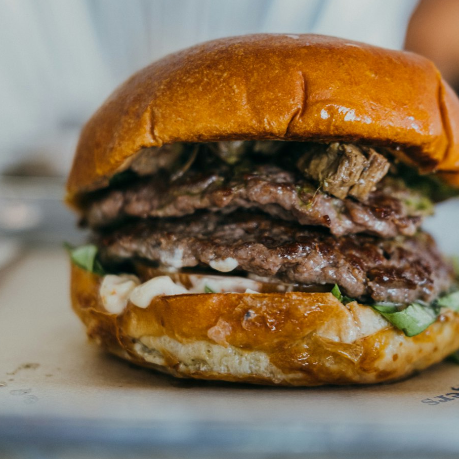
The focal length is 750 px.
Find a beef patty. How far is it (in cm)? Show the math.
Location: (286, 255)
Edge pixels: (104, 234), (450, 274)
Span in pixels = √((450 − 104)² + (274 − 234)²) = 348 px
True span ≈ 9.9 cm
Depth = focal length × true span ÷ span in pixels = 750 × 9.9 ÷ 348 = 21.3 cm
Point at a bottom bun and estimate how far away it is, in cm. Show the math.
Location: (265, 338)
Edge pixels: (77, 314), (457, 347)
Span in pixels = √((457 − 77)² + (347 − 314)²) = 381 px
True span ≈ 10.2 cm
Depth = focal length × true span ÷ span in pixels = 750 × 10.2 ÷ 381 = 20.1 cm
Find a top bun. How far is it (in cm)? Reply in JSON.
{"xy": [283, 107], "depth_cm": 19.2}
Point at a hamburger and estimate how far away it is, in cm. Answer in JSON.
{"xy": [276, 213], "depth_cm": 21.6}
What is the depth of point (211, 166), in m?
0.22
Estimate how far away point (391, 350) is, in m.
0.20
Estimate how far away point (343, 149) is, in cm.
20.4
